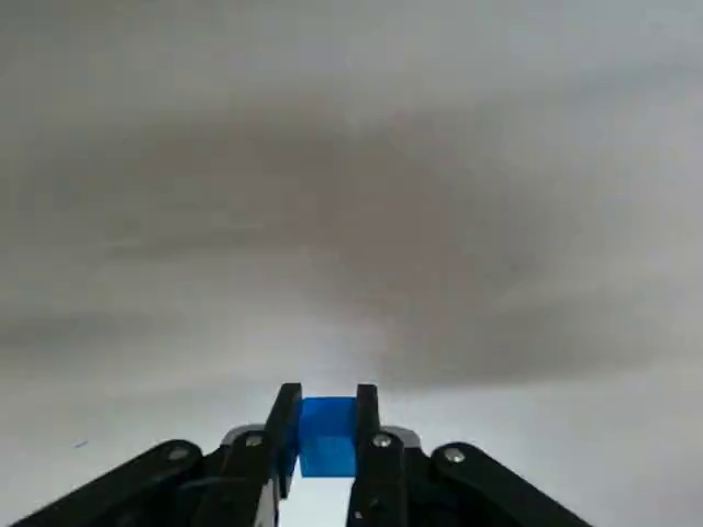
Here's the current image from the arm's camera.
Distance of pixel column 453, row 168 from the lens? 17.7 centimeters
Is a blue cube in the frame? yep
Less than 12 centimeters between the lens and pixel column 371, row 323? nope
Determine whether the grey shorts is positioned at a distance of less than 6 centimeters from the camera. not visible
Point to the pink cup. pink cup not visible
